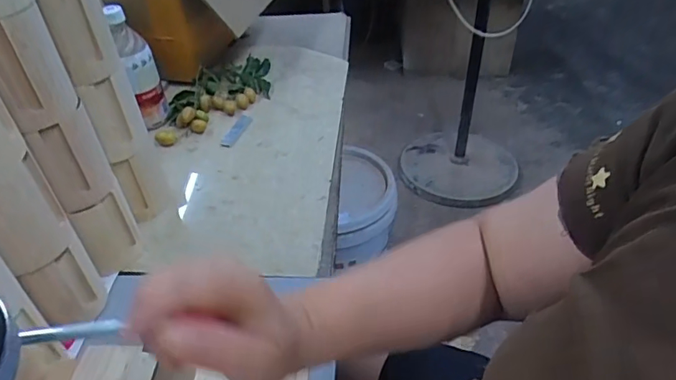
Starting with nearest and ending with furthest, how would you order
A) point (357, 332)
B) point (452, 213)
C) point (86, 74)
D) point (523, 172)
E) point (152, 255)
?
point (357, 332) → point (86, 74) → point (152, 255) → point (452, 213) → point (523, 172)

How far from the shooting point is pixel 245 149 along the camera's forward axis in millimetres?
739

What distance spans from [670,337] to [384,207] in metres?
0.94

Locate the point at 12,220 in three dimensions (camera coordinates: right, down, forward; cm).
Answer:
(-27.4, 2.6, 41.3)

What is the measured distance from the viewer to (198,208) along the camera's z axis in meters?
0.64

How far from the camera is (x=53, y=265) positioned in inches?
18.04

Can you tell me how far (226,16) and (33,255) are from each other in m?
0.92

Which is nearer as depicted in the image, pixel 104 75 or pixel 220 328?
pixel 220 328

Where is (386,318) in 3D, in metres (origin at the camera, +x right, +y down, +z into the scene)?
(0.032, 0.084, 0.323)

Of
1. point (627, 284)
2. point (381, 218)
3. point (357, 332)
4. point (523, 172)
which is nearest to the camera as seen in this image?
point (627, 284)

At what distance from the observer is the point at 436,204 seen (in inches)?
65.07

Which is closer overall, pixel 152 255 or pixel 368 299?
pixel 368 299

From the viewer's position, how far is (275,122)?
0.78 meters

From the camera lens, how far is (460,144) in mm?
1796

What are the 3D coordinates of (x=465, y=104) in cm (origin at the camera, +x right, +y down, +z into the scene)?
(46.9, -31.4, 180.2)

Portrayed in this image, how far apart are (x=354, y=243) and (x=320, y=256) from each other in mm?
531

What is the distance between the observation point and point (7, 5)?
1.262 feet

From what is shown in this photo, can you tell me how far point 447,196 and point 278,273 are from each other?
121.2 centimetres

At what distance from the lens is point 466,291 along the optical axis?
0.34 metres

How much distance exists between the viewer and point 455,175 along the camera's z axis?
1.75m

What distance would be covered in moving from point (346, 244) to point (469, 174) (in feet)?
2.65

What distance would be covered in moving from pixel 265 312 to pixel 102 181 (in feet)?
1.16

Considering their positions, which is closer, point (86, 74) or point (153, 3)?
point (86, 74)
